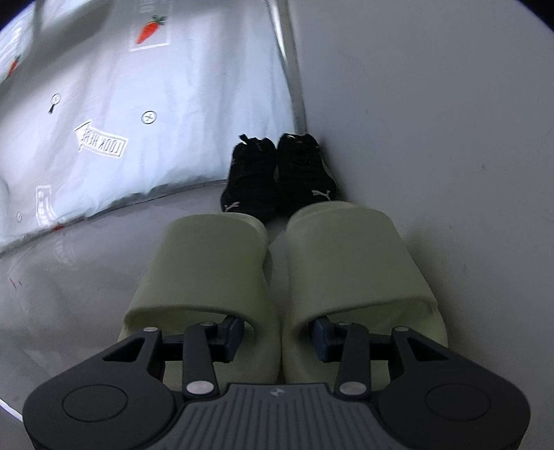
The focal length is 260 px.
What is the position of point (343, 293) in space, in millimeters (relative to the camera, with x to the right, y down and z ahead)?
(30, 20, 111)

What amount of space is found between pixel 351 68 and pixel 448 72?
16.0 centimetres

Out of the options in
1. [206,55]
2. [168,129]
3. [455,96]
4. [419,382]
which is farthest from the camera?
[168,129]

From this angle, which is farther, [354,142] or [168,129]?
[168,129]

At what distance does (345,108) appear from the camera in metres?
0.287

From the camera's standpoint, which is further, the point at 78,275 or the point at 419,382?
the point at 78,275

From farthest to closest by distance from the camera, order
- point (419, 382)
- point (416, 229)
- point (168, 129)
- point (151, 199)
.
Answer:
point (151, 199) → point (168, 129) → point (416, 229) → point (419, 382)

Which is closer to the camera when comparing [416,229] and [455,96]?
[455,96]

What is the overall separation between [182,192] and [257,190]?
0.848 ft

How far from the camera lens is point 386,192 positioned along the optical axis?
9.49 inches

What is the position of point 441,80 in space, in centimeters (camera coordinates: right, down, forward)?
(10.4, -10.7, 11.2)

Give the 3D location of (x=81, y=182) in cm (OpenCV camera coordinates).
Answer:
(-45.3, -15.3, 46.1)

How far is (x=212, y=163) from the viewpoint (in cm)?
52.1

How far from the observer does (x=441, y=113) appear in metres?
0.126

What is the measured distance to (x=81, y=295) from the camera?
27.6 centimetres

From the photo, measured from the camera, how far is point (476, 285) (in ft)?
0.422

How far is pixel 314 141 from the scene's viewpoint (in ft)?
1.382

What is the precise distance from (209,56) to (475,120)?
0.490 metres

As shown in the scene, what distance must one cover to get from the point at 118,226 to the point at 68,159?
0.231 m

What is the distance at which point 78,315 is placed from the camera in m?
0.243

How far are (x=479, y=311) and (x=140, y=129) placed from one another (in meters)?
0.592

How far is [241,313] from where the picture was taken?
4.25 inches

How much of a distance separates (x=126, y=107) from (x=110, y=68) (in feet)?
0.338
